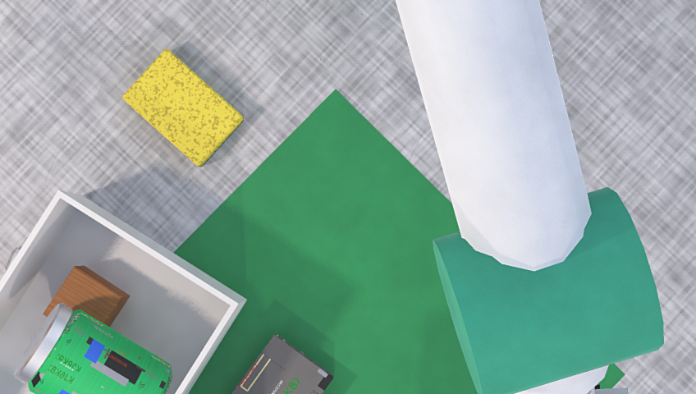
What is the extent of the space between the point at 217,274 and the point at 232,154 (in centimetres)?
12.3

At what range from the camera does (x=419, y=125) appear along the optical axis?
146.9 cm

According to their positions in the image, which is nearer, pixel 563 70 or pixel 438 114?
pixel 438 114

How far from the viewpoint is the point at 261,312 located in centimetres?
146.0

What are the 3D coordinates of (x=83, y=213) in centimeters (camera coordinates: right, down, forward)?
(-27.0, 1.7, 146.1)

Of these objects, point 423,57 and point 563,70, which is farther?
point 563,70

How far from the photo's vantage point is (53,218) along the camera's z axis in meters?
1.374

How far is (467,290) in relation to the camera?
0.861 metres

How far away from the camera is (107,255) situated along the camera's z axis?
1459 mm

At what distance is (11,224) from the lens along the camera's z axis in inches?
57.65

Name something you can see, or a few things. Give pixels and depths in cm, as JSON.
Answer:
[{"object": "cube", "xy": [89, 295], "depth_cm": 140.2}]

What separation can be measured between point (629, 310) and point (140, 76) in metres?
0.720

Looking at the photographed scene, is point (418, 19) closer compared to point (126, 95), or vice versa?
point (418, 19)

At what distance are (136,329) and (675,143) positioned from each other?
0.582 m

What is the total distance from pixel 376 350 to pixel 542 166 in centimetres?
64.4

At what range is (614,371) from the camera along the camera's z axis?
57.41 inches

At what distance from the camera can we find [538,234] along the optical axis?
0.855m

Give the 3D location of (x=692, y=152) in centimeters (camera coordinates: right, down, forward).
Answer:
(35.3, -4.6, 146.8)
